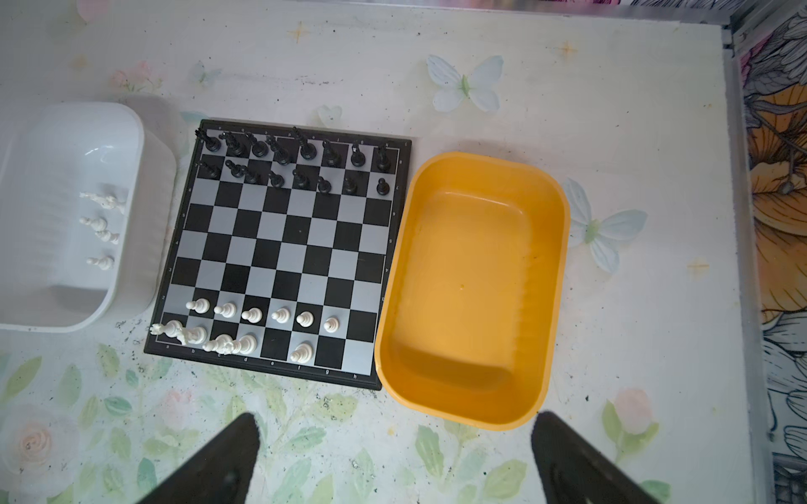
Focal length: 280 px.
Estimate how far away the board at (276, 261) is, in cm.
32.2
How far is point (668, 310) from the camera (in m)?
0.328
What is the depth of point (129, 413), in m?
0.337
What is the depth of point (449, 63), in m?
0.393
